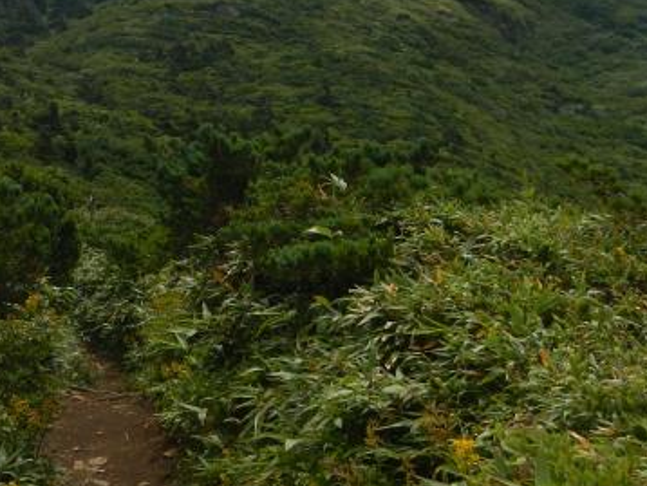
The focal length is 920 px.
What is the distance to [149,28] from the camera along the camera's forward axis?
5610cm

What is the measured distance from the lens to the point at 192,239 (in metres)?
11.7

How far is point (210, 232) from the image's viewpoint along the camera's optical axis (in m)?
11.5

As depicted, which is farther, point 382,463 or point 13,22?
point 13,22

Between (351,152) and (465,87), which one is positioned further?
(465,87)

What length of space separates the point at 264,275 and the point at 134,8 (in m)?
56.4

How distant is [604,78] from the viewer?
68960 mm

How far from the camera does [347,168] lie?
10.9 m

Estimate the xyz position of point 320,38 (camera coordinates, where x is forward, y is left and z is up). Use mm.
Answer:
(58135, 249, 12875)

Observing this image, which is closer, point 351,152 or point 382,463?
point 382,463

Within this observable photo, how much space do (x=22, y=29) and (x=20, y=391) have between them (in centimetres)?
5658

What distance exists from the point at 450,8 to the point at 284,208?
212ft

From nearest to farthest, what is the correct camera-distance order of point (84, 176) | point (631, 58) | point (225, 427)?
point (225, 427), point (84, 176), point (631, 58)

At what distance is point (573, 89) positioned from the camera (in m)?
65.3

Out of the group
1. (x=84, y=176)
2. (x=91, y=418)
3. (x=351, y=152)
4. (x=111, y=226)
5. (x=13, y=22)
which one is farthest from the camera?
(x=13, y=22)

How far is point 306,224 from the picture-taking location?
361 inches

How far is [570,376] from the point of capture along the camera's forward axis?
552 cm

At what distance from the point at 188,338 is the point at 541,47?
226 ft

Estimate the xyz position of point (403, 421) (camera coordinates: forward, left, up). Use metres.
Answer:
(5.67, -0.47, -1.07)

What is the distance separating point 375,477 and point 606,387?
136 cm

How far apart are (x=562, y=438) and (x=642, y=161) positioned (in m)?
48.8

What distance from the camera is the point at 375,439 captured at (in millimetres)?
5660

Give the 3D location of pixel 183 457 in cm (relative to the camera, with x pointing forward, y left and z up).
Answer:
(738, 114, -173)
